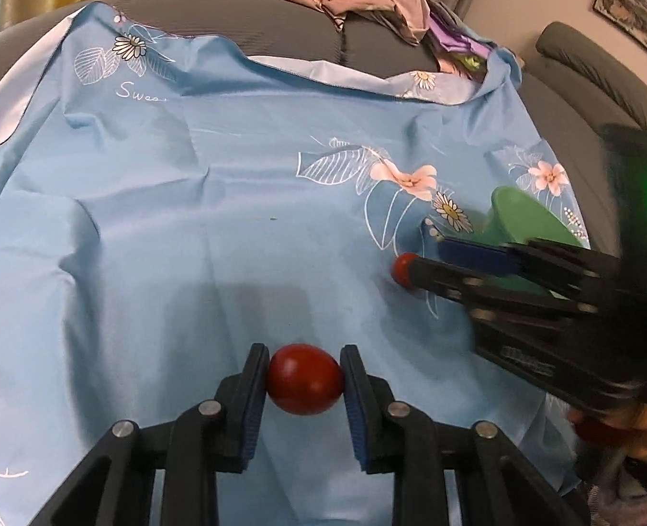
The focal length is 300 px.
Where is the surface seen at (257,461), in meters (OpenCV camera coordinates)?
(-0.033, 0.103, 0.124)

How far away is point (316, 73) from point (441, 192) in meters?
0.317

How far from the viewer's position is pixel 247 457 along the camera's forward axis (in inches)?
2.55

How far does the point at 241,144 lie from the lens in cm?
28.2

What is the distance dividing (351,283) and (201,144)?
0.201 m

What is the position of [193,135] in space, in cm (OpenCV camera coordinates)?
(-13.9, -14.0, 27.4)

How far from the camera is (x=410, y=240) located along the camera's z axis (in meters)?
0.253

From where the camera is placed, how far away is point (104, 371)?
0.121 meters

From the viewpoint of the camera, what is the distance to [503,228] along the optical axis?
0.650 ft

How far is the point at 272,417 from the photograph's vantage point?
14.3cm

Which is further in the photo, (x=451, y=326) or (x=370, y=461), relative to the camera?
(x=451, y=326)

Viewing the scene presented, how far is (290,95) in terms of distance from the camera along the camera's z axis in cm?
45.1

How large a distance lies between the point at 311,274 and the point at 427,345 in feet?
0.332

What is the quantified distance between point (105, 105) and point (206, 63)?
0.162 m

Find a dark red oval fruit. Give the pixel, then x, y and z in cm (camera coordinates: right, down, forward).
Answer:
(305, 378), at (-0.6, 4.1, 9.8)

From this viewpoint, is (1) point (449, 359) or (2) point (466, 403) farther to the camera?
(1) point (449, 359)

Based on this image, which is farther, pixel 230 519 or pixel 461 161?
pixel 461 161

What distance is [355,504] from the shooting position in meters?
0.118
